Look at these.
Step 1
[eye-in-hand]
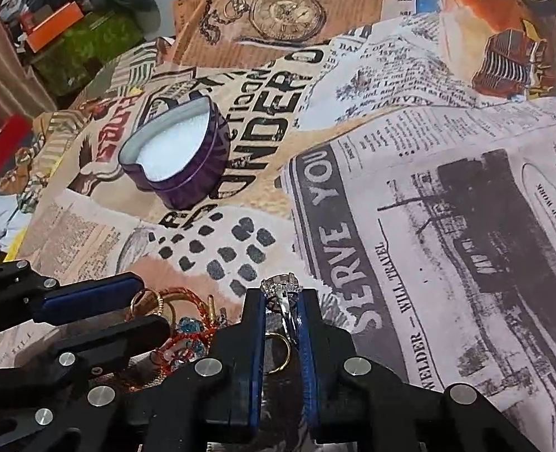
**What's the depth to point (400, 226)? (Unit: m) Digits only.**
0.172

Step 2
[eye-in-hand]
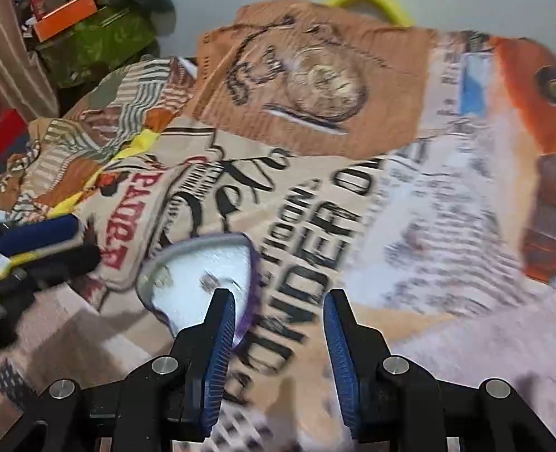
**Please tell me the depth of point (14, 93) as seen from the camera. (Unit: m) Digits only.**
1.247

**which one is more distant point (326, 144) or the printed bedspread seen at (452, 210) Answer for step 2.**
point (326, 144)

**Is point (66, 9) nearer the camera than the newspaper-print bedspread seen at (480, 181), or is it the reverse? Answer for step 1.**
newspaper-print bedspread seen at (480, 181)

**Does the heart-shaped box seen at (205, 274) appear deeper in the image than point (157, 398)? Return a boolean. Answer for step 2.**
true

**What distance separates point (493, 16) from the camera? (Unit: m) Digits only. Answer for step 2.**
0.888

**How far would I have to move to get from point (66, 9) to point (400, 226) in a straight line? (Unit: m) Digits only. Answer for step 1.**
1.622

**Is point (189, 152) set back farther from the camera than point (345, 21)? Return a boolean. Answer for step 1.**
false

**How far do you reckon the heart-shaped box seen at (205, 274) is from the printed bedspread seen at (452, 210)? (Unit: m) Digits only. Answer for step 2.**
0.223

